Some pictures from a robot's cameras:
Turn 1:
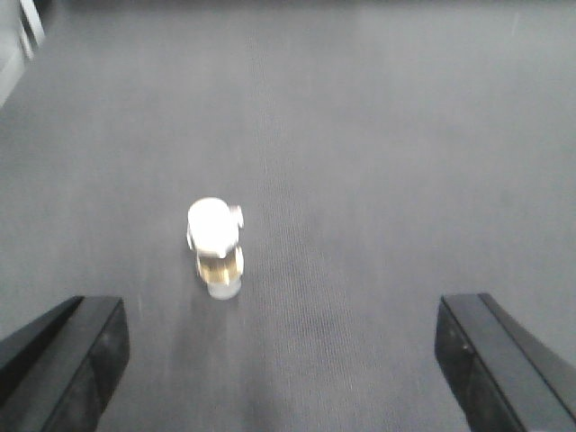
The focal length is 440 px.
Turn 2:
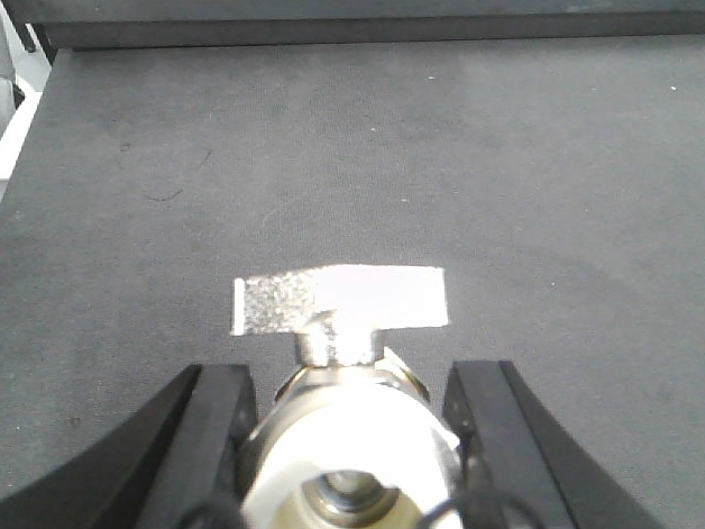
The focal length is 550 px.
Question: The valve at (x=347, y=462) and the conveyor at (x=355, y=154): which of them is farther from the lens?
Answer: The conveyor

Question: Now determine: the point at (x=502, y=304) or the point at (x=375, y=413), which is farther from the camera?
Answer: The point at (x=502, y=304)

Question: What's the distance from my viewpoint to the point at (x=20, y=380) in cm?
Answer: 48 cm

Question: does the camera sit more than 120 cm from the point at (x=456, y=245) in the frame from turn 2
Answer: No

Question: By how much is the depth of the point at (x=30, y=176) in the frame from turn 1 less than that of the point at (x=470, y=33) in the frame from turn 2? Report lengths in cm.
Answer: 23 cm

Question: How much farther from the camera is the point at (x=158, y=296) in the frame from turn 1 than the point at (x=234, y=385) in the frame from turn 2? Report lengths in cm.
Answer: 30 cm

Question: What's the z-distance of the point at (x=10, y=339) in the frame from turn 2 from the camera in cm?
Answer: 50 cm

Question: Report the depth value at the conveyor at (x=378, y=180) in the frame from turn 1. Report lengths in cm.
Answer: 51 cm

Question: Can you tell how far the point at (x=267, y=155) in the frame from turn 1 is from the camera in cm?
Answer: 53 cm

